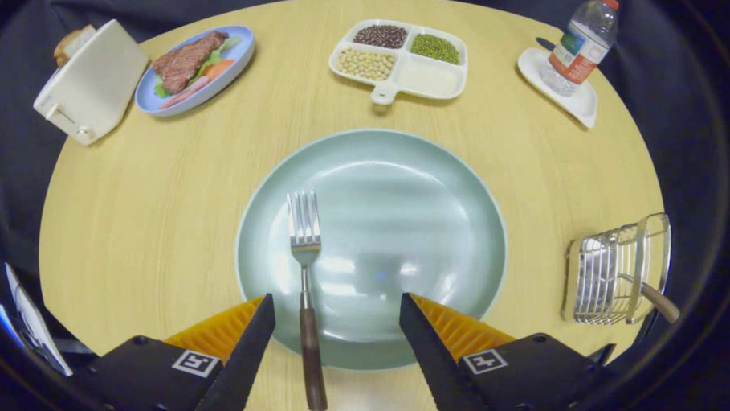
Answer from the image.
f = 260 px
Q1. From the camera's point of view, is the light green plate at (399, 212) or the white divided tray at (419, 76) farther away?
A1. The white divided tray.

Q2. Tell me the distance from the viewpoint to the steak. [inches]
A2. 10.9 inches.

